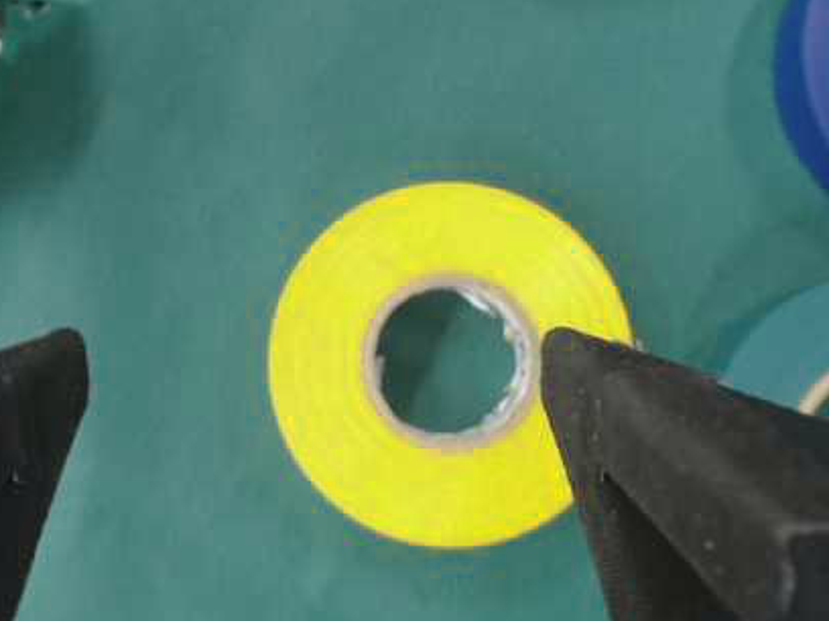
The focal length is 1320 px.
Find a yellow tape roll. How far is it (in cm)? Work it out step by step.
Pixel: (476, 488)
Endpoints: (377, 530), (502, 191)
Apparent size = sqrt((502 - 377)**2 + (530 - 191)**2) = 361 px
True size ~ 7.2 cm
Depth = focal length * true size / apparent size = 1320 * 7.2 / 361 = 26.3 cm
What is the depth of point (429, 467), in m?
0.262
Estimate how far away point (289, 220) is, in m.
0.281
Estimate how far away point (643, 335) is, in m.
0.282
